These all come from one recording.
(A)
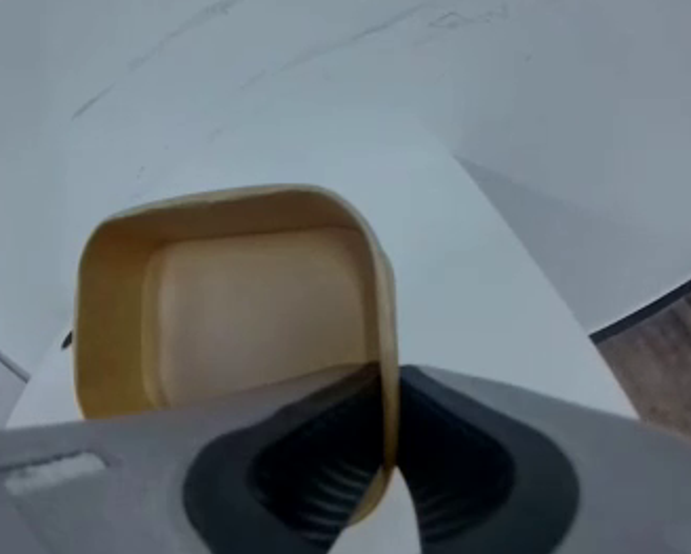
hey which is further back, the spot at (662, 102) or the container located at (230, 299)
spot at (662, 102)
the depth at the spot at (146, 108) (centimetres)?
39.3
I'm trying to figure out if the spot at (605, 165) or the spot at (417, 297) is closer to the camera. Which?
spot at (417, 297)
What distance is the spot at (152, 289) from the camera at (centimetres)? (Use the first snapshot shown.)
15.8
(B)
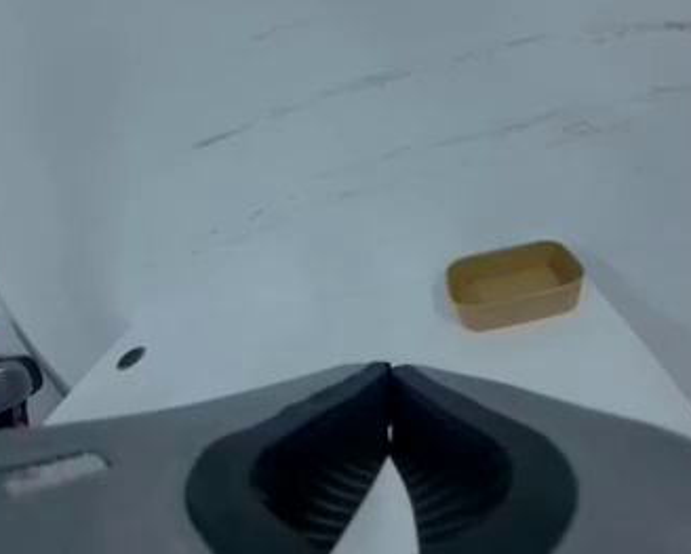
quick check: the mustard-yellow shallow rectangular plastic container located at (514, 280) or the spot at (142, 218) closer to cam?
mustard-yellow shallow rectangular plastic container located at (514, 280)
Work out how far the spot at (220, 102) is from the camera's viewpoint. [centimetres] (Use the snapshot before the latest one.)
39.3
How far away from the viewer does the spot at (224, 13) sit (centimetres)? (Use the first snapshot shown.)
31.3
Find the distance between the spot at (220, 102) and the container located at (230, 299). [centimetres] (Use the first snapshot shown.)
36.9
